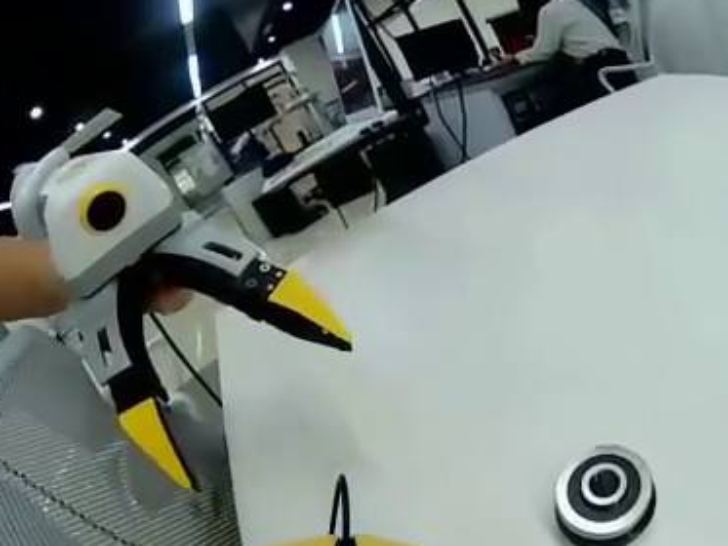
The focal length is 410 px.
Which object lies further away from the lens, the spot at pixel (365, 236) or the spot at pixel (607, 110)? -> Probably the spot at pixel (607, 110).
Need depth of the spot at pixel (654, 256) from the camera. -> It's about 9.9 inches away.
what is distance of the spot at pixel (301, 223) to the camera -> It's about 145.3 inches away.
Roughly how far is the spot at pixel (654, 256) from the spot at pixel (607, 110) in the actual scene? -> Estimated: 21.0 inches.
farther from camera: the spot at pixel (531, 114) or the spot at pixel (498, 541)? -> The spot at pixel (531, 114) is deeper.
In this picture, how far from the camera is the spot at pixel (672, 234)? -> 10.3 inches.
